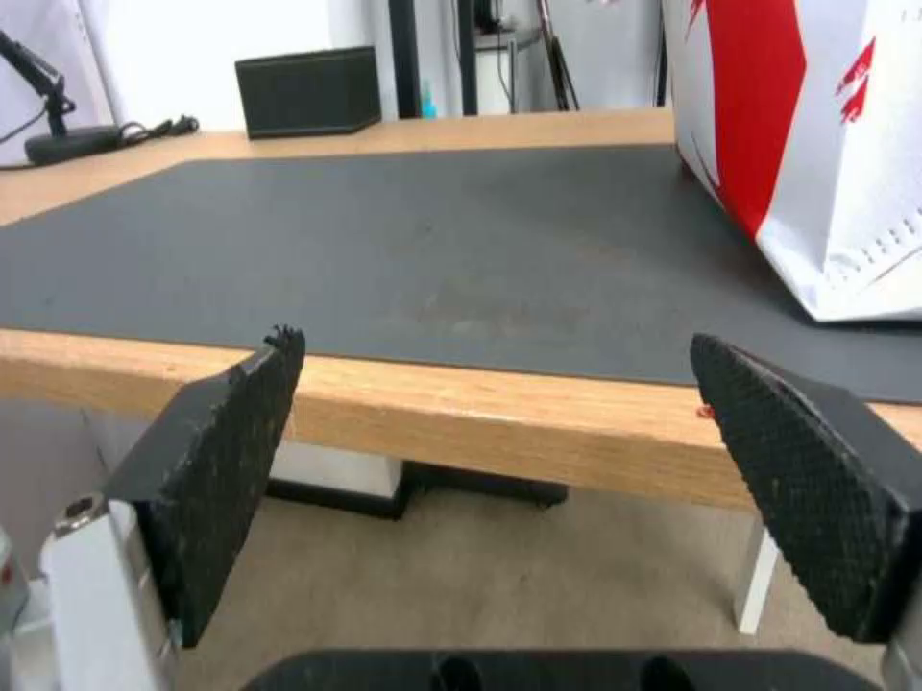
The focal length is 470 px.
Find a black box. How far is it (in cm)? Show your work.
Location: (322, 92)
Edge pixels: (242, 102), (378, 87)
Apparent size = sqrt((378 - 242)^2 + (102 - 87)^2) = 137 px
Real size ≈ 22.5 cm
Distance = focal length * real size / apparent size = 470 * 22.5 / 137 = 77.2 cm
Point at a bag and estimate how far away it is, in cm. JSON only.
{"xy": [798, 92], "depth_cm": 21.2}
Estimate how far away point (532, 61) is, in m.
2.34
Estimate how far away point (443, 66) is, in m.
1.50
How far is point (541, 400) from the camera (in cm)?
21.4
